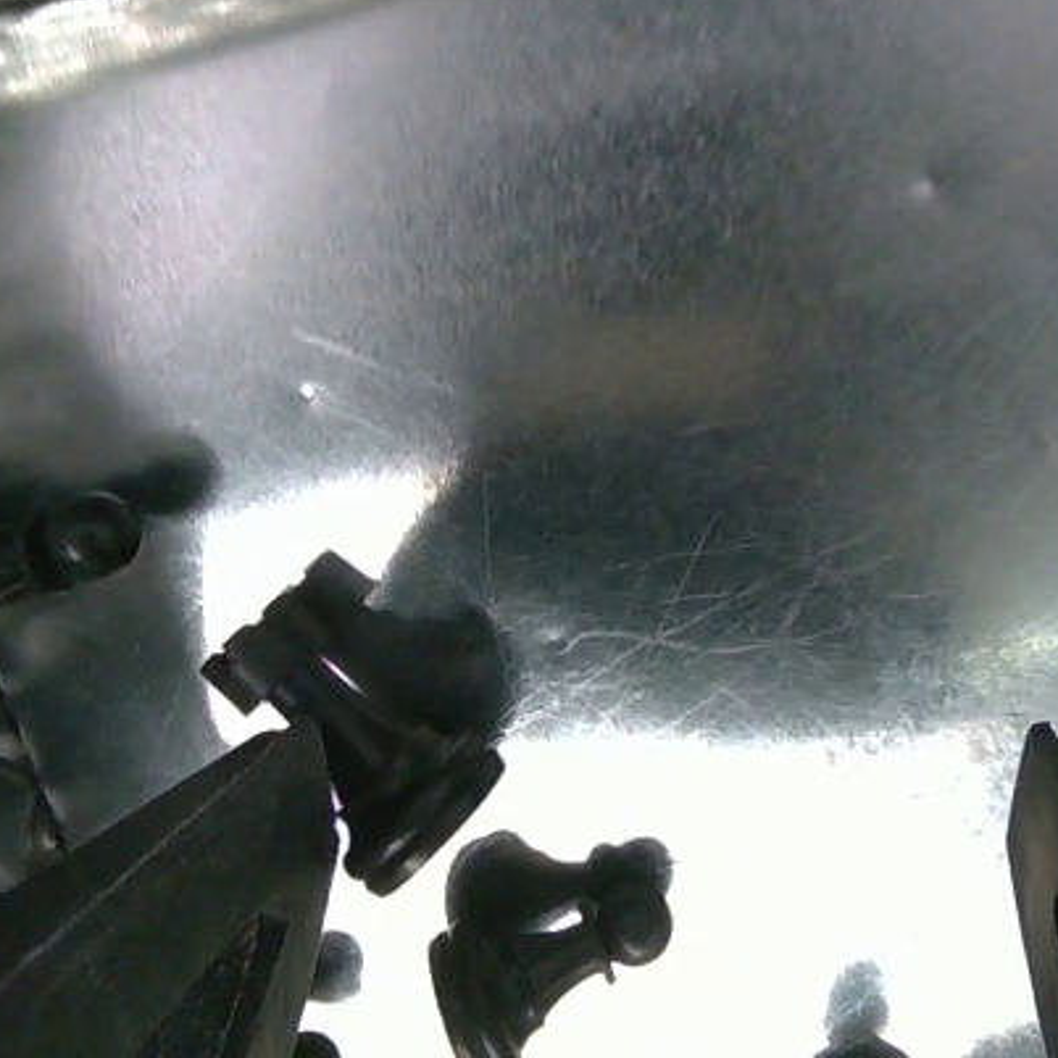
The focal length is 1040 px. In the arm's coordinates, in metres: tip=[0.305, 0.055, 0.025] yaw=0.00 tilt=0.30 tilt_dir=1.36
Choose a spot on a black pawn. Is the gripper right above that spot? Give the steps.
Black pawn: at (498, 985)
Going straight down, the gripper lands at: (668, 715)
Gap right in the image ~ -0.018 m
Gap up in the image ~ -0.023 m
Image right, in the arm's axes = (cos(yaw), sin(yaw)) = (cos(0.00), sin(0.00)) = (1.000, 0.000)
Image up, in the arm's axes = (-sin(yaw), cos(yaw)) = (0.000, 1.000)
Move = gap right * image right + gap up * image up = -0.018 * (1.000, 0.000) + (-0.023) * (0.000, 1.000) = (-0.018, -0.023) m
Target = tip + move = (0.305, 0.055) + (-0.018, -0.023) = (0.287, 0.032) m
Length of the move = sqrt((-0.018)**2 + (-0.023)**2) = 0.029 m
Lined up (within 0.02 m)? 0.029 >= 0.02, so no
